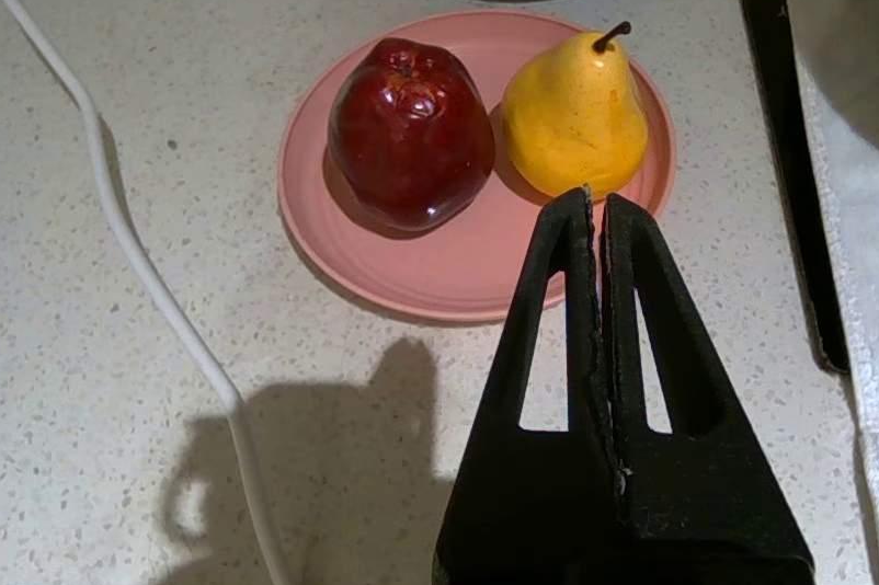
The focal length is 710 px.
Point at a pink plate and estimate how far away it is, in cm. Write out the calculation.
Pixel: (441, 274)
Opposite edges: (288, 124), (515, 173)
Apparent span = √((515 - 288)² + (173 - 124)²) = 232 px
True span ≈ 11.9 cm
Depth = focal length · true span / apparent span = 710 · 11.9 / 232 = 36.4 cm
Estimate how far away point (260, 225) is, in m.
0.357
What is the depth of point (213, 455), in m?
0.297
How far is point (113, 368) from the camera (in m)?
0.318
